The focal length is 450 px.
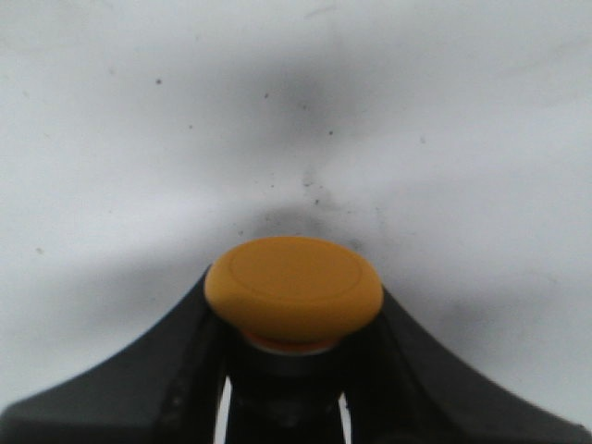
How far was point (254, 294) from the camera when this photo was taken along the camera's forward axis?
0.094 metres

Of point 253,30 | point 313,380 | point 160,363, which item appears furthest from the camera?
point 253,30

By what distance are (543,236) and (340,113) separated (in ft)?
0.261

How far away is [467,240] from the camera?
0.151 meters

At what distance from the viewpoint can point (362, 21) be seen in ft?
0.447

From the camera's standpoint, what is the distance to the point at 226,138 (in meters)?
0.141

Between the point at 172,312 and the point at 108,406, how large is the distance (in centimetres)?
3.7

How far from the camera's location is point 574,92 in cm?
14.4

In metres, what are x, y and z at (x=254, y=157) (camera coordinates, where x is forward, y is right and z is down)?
(0.143, -0.013, -0.014)

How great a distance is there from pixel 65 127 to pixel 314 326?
100 mm

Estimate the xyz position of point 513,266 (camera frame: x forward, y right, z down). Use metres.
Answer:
(0.154, 0.073, 0.022)

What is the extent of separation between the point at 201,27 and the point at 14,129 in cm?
6.4

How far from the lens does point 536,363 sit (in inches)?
6.31

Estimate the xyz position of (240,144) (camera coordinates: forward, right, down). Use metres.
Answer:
(0.142, -0.018, -0.018)

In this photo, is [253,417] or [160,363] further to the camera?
[253,417]

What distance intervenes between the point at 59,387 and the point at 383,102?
0.370 ft

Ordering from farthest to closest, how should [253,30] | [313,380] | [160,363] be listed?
[253,30] → [313,380] → [160,363]

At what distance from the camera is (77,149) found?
0.458 feet

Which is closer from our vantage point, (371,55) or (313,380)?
(313,380)

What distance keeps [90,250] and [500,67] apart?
0.462ft

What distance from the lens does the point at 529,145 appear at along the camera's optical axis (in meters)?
0.146

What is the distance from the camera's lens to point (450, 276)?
0.503 feet
